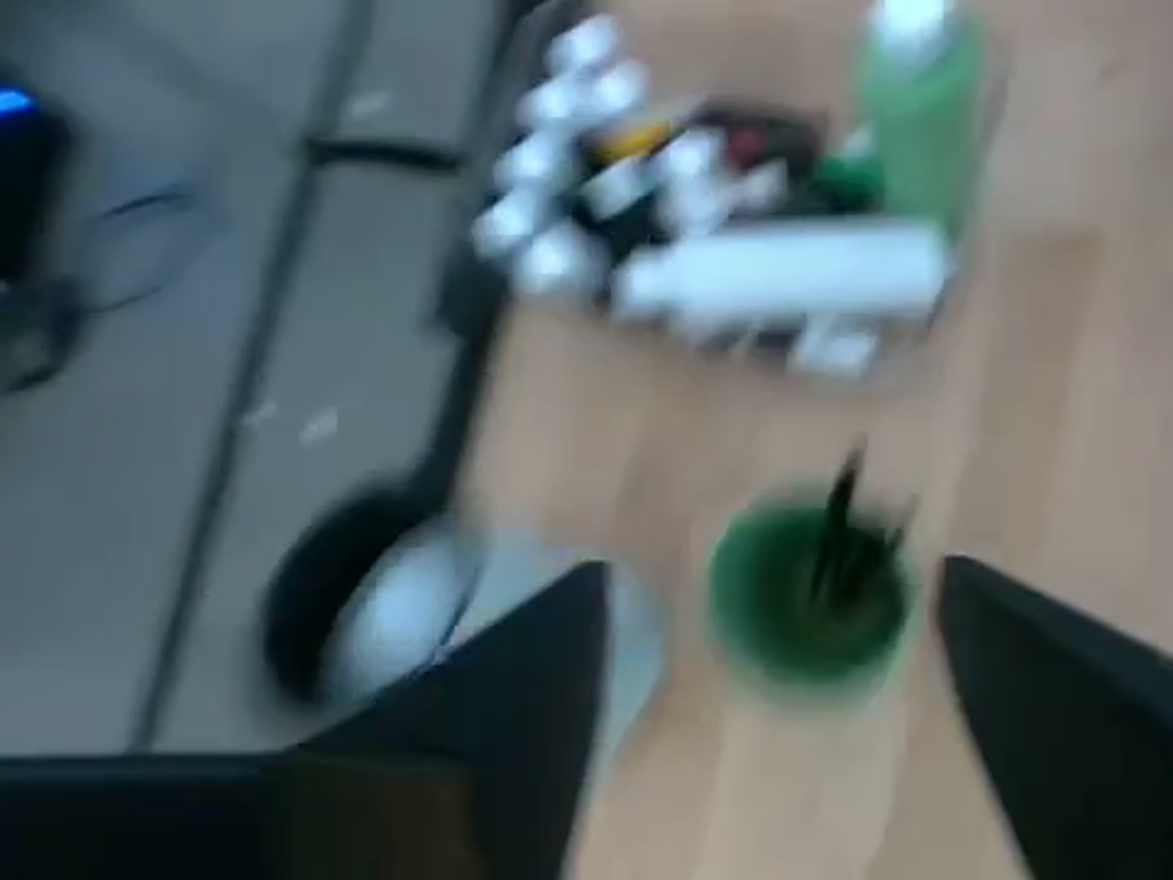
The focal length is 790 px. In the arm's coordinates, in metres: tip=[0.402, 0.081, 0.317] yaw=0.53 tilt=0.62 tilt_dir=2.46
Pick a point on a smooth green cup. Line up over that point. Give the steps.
Smooth green cup: pixel (810, 595)
Going straight down, the gripper lands at: (857, 615)
Gap right in the image ≈ -0.020 m
Gap up in the image ≈ 0.009 m
Image right, in the arm's axes = (cos(yaw), sin(yaw)) = (cos(0.53), sin(0.53)) = (0.863, 0.506)
Image up, in the arm's axes = (-sin(yaw), cos(yaw)) = (-0.506, 0.863)
Move = gap right · image right + gap up · image up = -0.020 · (0.863, 0.506) + 0.009 · (-0.506, 0.863) = (-0.022, -0.002) m
Goal = tip + move = (0.402, 0.081) + (-0.022, -0.002) = (0.380, 0.079) m
Length of the move = √((-0.022)² + (-0.002)²) = 0.022 m
Lined up before the move (within 0.02 m)? 0.022 ≥ 0.02, so no
